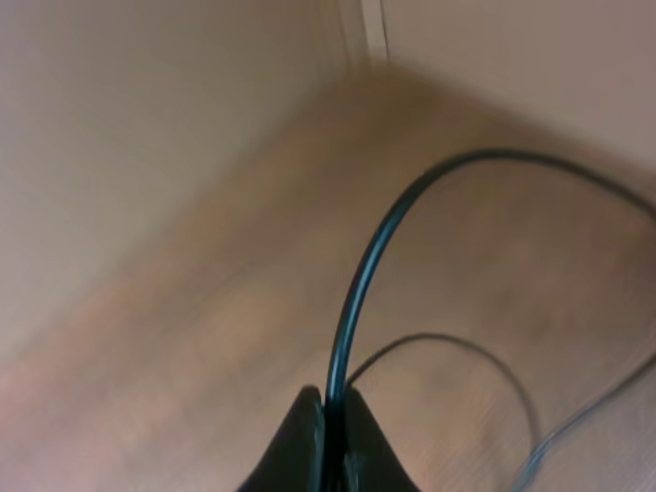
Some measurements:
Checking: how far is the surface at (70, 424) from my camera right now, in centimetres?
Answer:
43 centimetres
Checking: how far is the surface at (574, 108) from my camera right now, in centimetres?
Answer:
46 centimetres
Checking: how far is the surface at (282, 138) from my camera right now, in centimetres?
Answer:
57 centimetres
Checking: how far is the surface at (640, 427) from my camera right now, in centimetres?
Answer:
32 centimetres
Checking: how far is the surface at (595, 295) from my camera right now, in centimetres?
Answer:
37 centimetres
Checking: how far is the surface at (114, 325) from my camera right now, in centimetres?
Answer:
48 centimetres
